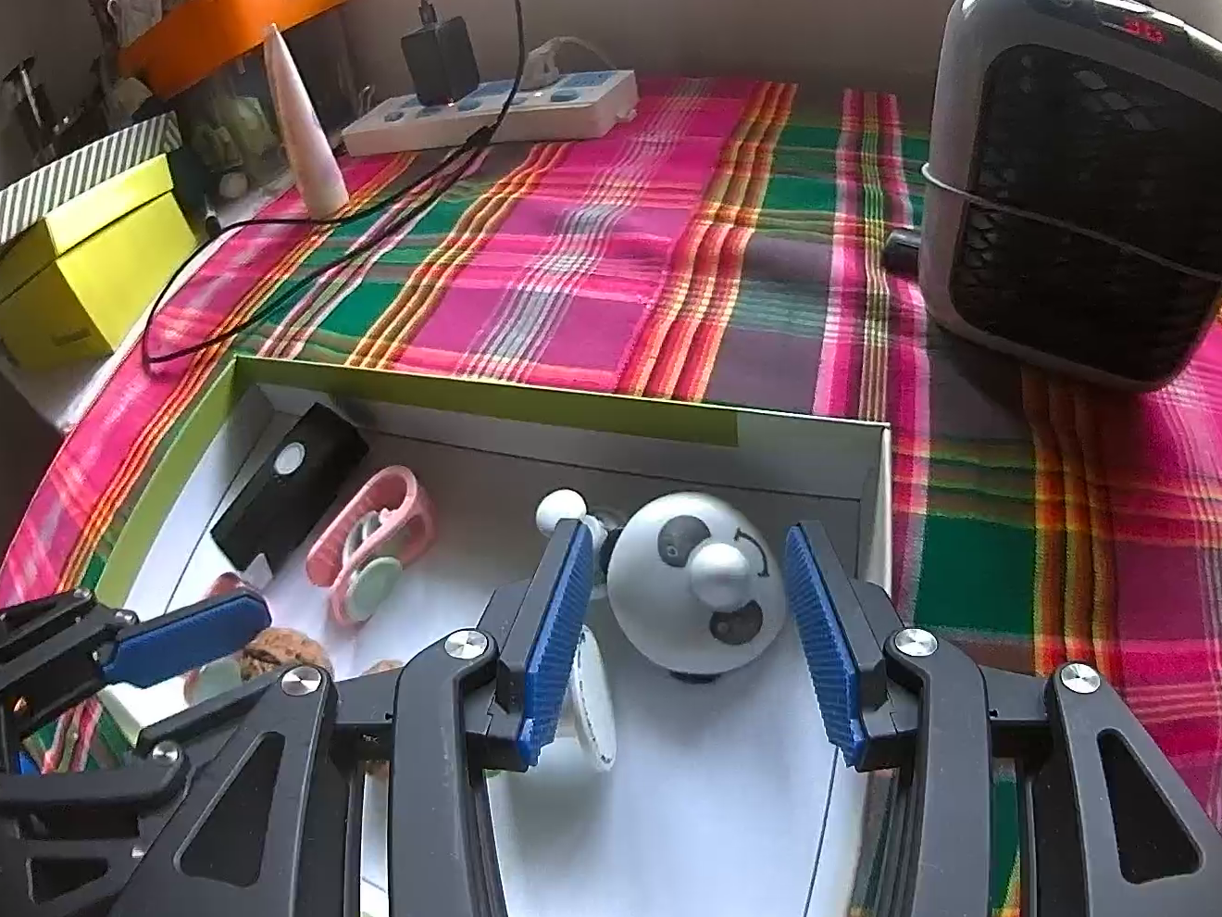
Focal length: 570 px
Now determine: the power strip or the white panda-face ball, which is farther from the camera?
the power strip
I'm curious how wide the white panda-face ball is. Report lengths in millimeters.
39 mm
